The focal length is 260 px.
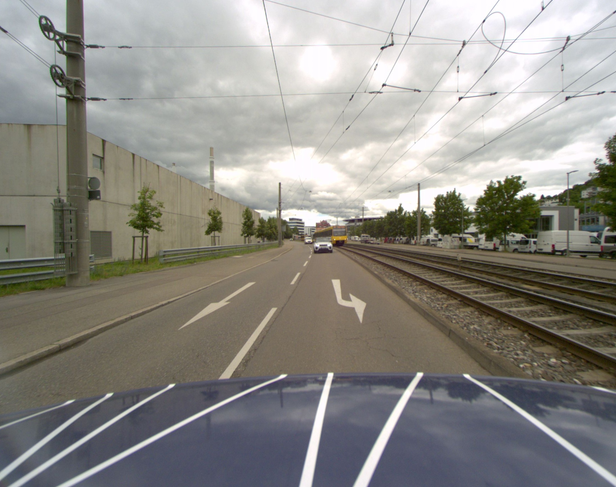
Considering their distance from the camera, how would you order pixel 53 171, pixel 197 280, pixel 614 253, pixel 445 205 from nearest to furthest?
pixel 197 280, pixel 53 171, pixel 614 253, pixel 445 205

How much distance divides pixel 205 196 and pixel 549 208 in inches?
2089

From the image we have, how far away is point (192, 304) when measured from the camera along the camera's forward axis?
300 inches

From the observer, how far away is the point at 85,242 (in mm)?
9073

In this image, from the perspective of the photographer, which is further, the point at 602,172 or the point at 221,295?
the point at 602,172

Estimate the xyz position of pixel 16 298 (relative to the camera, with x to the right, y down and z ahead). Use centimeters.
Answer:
(-777, 148, 790)

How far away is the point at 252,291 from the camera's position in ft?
28.9

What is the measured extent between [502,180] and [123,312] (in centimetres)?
3310

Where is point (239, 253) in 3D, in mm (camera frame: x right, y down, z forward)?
(-5959, 922, 24378)

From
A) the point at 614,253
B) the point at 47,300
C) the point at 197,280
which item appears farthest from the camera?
the point at 614,253

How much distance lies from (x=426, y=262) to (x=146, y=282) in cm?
1295

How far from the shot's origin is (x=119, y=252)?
18.0 meters

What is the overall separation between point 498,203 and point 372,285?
24.4m

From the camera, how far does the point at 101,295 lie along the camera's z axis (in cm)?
841

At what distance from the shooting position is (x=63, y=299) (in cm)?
783

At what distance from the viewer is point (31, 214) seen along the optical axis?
589 inches

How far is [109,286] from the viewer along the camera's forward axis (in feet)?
31.8

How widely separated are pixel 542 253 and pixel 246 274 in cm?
2436

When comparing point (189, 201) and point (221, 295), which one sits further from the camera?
point (189, 201)

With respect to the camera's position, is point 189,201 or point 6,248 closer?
point 6,248

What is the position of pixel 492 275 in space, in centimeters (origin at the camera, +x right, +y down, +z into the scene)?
(713, 123, 954)

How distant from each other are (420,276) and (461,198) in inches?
1326

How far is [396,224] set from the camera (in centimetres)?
6016
